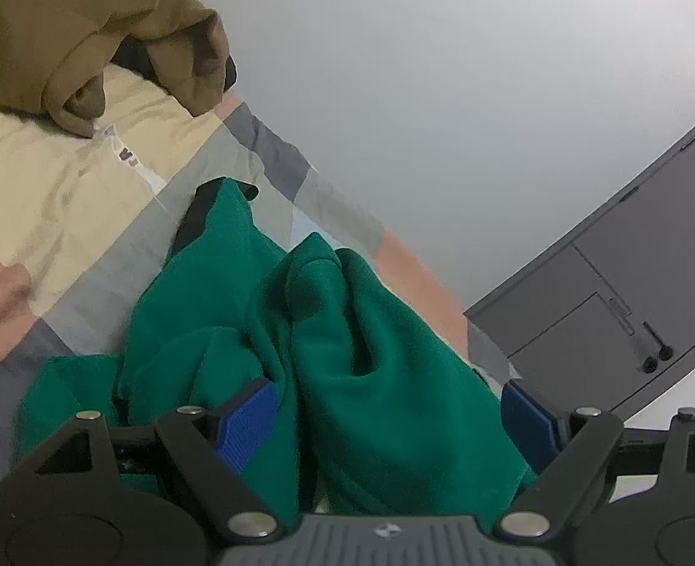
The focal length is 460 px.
Depth estimate for the spot at (x=666, y=136), please. Report lengths in cm. Approx. 169.1 cm.
Given the brown garment at (x=82, y=15) and the spot at (x=51, y=285), return the one closer to the camera. The spot at (x=51, y=285).
More than 30 cm between the camera and the spot at (x=136, y=140)? Yes.
At what distance from the camera does the spot at (x=532, y=88) appear, in cm? Approx. 161.3 cm.
how far away is the spot at (x=465, y=163) from the camera in this shot
Report lengths in cm. Approx. 177.5 cm.
what is distance of the spot at (x=514, y=27) to the camera
Report lengths in cm. Approx. 148.2 cm.
Guess how far the spot at (x=262, y=515) is from the lens. Report lengths in cm. Approx. 6.4 cm.
How far from the brown garment at (x=82, y=15) is the spot at (x=136, y=140), in cm? Approx. 15.0 cm.
